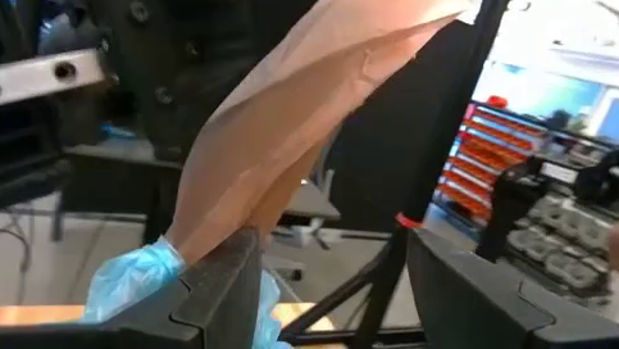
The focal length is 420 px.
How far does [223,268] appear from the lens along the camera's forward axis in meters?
0.079

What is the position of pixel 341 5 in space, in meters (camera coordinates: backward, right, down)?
(-0.093, 0.007, -0.038)

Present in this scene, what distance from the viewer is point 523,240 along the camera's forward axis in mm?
3451

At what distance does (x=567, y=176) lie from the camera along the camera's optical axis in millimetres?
617

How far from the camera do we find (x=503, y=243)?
0.834m

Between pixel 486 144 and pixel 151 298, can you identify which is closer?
pixel 151 298

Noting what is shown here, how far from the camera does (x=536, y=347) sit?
0.058 m

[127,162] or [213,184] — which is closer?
[213,184]

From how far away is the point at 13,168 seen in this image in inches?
4.69

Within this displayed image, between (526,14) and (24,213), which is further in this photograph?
(526,14)

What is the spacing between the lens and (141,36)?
0.121 m

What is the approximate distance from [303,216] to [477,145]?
3272 mm

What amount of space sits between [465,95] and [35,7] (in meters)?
0.769

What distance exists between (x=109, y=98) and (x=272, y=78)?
69 mm

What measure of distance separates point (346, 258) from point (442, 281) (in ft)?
9.061

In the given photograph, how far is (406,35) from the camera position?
94 mm

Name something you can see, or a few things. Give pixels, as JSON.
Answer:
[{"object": "light-blue bag", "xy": [128, 281]}]

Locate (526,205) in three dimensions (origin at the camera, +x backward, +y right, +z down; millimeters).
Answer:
(-767, 399, 58)
